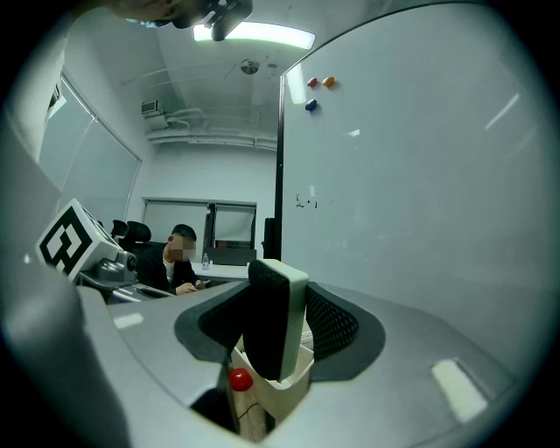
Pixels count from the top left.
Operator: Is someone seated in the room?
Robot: Yes, a person is sitting in the background.
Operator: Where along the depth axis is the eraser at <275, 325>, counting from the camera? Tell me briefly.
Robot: Roughly 8.2 centimeters from the viewpoint.
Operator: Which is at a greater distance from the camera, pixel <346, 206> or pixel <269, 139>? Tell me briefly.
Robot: Pixel <269, 139>, it's more distant.
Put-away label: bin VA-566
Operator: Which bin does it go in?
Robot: Bin VA-566
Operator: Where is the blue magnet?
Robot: The blue magnet is on the whiteboard, below the red and orange ones.
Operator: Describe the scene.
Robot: A gripper holds a black and white block that looks like an eraser, in front of a large whiteboard. A person in dark clothes sits in the background of the white room, and a cube with a black and white marker pattern is on the left. A bright ceiling light shines overhead.
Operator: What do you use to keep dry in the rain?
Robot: An umbrella
